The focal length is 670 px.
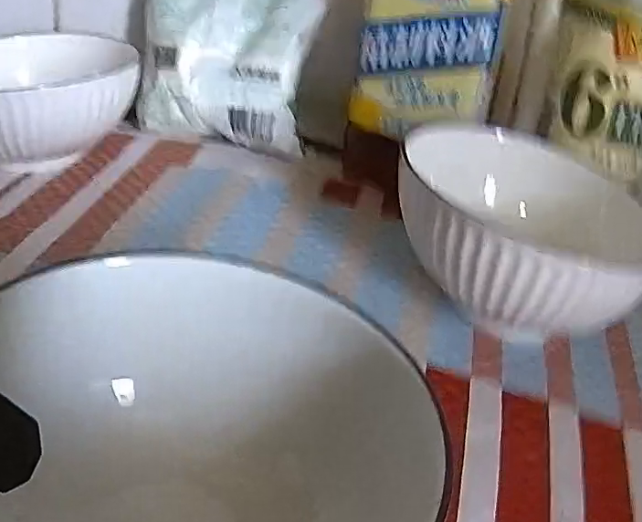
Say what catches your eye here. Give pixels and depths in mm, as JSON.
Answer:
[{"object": "big bowl", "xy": [168, 459], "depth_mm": 155}]

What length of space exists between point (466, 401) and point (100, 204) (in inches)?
7.56

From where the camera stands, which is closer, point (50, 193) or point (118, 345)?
point (118, 345)

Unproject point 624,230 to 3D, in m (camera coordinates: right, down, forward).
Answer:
(0.135, -0.019, 0.279)

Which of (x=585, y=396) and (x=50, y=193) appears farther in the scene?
(x=50, y=193)

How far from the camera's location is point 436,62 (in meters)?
0.334

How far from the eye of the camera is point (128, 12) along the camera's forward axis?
0.417 meters

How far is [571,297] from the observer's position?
23.1 centimetres

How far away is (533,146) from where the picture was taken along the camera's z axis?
31.6cm

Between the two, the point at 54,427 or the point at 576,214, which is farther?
the point at 576,214

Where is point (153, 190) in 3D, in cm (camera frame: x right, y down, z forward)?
(-8.2, -3.7, 33.3)

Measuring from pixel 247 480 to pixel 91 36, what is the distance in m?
0.317

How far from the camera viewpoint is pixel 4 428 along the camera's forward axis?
0.348ft

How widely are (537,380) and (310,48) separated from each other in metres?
0.240

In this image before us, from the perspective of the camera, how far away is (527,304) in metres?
0.238

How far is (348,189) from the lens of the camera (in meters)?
0.369

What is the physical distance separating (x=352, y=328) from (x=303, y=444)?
0.095ft

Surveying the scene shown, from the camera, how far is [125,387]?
0.513 ft
